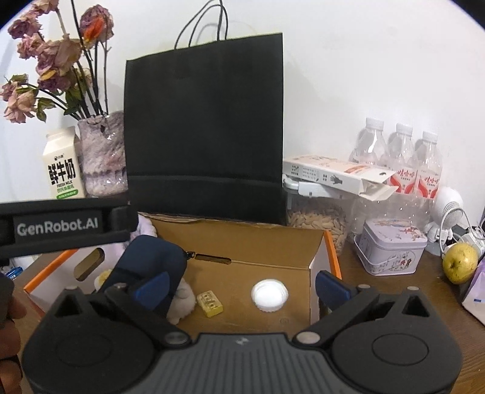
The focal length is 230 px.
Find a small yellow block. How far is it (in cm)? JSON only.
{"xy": [209, 304], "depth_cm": 25.1}
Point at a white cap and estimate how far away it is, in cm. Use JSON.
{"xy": [269, 294], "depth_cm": 25.4}
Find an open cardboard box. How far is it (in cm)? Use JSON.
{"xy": [266, 266], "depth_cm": 33.1}
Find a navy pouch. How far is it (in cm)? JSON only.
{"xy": [145, 263], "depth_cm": 21.4}
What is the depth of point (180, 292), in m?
0.23
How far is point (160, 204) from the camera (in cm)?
35.1
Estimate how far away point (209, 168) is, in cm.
31.0
